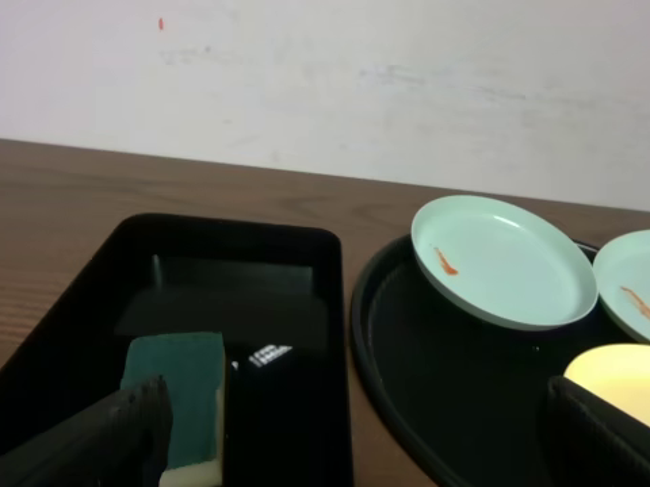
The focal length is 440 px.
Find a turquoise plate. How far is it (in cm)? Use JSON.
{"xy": [504, 264], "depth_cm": 43.9}
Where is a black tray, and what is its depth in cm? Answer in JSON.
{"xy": [184, 275], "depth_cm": 38.7}
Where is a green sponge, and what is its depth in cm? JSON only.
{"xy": [182, 357], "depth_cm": 27.0}
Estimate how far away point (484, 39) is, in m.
0.525
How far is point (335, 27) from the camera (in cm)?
51.6
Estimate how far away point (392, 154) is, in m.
0.597
